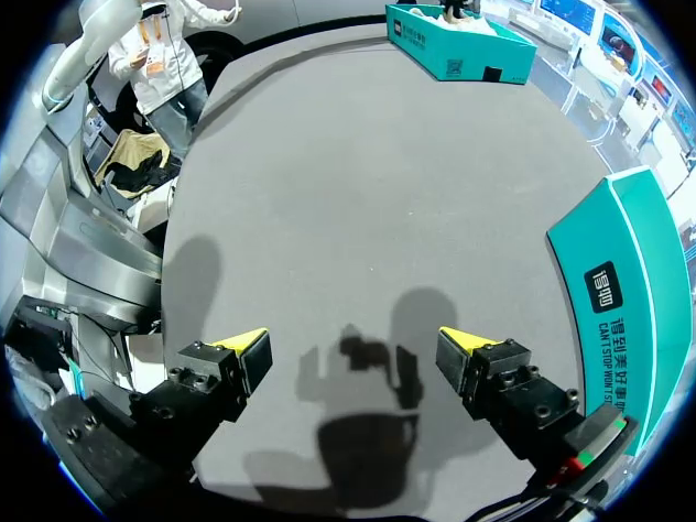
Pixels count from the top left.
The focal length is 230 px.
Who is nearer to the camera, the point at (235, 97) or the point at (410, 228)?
point at (410, 228)
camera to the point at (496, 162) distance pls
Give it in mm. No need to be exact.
293
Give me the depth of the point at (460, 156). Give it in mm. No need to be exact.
305
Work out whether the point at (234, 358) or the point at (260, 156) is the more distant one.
point at (260, 156)
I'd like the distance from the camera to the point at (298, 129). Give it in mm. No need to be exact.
372
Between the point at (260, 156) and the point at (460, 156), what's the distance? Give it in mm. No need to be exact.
335
